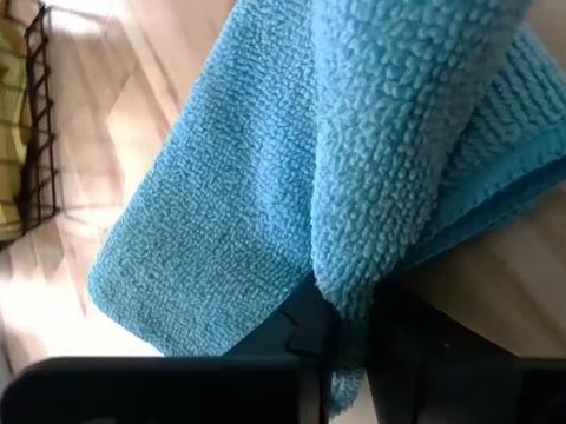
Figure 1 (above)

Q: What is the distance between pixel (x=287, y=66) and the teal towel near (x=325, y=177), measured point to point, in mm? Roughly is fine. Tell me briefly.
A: About 46 mm apart.
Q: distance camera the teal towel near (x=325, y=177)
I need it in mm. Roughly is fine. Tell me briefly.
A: The teal towel near (x=325, y=177) sits about 79 mm away.
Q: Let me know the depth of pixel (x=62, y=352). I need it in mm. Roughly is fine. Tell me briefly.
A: Looks like 257 mm.
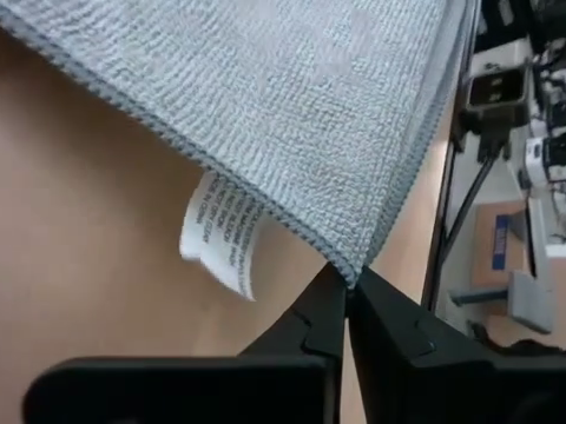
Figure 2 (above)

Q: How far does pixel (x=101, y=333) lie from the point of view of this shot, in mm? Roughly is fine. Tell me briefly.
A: The depth is 99 mm.
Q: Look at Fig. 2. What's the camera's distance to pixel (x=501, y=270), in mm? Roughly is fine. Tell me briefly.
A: The camera is 2751 mm from pixel (x=501, y=270).
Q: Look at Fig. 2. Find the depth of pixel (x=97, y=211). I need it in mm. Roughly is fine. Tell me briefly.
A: Estimated at 101 mm.
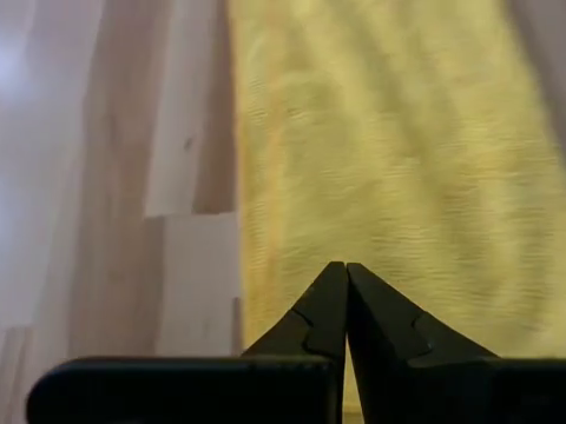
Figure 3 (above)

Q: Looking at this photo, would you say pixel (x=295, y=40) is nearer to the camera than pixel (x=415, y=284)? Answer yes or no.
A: No.
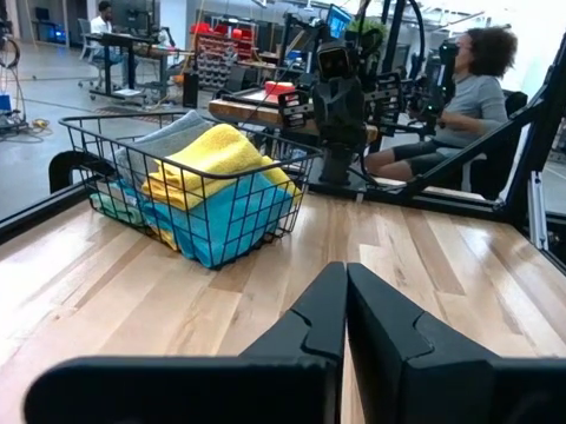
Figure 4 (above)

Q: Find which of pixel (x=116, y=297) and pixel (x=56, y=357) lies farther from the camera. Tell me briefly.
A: Pixel (x=116, y=297) lies farther out.
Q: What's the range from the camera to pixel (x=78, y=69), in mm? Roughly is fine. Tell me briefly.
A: 5579 mm or so.
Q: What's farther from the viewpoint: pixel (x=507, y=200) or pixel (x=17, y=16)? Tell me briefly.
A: Farther: pixel (x=17, y=16)
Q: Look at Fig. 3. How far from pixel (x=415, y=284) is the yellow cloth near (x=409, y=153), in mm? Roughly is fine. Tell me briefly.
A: Best guess: 66 mm.
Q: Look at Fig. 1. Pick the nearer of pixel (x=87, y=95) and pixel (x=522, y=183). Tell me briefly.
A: The closer one is pixel (x=522, y=183).
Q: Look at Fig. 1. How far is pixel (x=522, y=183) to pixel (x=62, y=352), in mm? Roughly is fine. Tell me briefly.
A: It's about 282 mm.
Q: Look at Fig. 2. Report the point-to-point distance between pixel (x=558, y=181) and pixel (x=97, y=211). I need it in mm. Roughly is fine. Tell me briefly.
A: approx 5481 mm
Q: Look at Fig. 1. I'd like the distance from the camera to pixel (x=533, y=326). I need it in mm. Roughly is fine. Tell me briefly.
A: Approximately 81 mm.
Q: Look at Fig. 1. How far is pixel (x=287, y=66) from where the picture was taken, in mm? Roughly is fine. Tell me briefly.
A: 109 mm, roughly.
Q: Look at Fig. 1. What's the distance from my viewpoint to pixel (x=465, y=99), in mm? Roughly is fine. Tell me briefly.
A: Maybe 70 mm.
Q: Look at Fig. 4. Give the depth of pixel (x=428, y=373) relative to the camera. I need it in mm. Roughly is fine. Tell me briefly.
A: The depth is 50 mm.
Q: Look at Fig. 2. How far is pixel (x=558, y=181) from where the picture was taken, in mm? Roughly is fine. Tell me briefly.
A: Roughly 4368 mm.
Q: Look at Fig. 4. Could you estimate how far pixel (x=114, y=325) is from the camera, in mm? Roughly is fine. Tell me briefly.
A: 360 mm.
